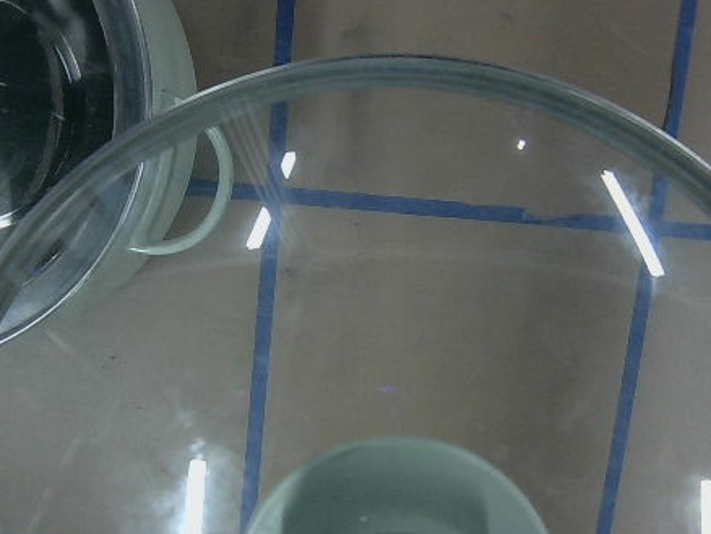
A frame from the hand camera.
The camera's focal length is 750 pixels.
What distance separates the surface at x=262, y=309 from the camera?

~46.8 cm

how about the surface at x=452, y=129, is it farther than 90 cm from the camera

no

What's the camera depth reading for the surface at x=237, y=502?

~46.3 cm

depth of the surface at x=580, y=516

~49.5 cm

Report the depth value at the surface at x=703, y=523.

~49.5 cm

